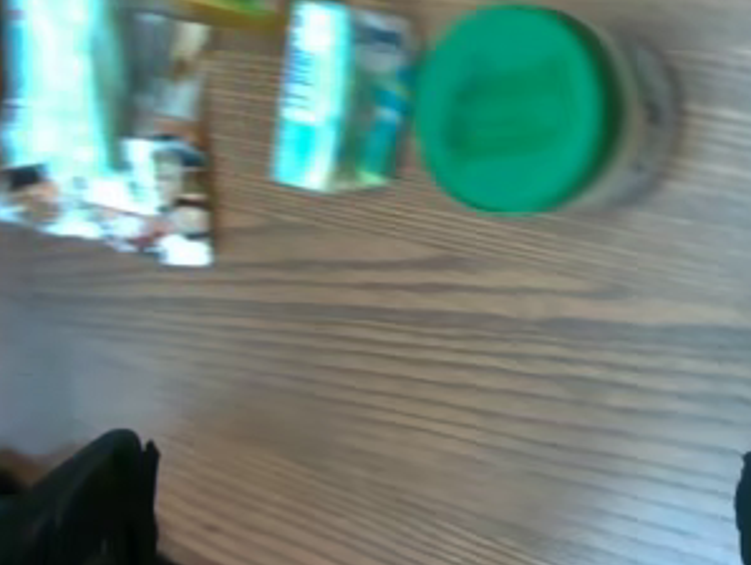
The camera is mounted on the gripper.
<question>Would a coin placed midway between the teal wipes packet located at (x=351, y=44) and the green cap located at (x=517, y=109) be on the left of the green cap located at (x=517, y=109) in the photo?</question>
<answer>yes</answer>
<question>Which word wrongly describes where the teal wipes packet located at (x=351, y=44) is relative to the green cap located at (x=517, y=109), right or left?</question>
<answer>right</answer>
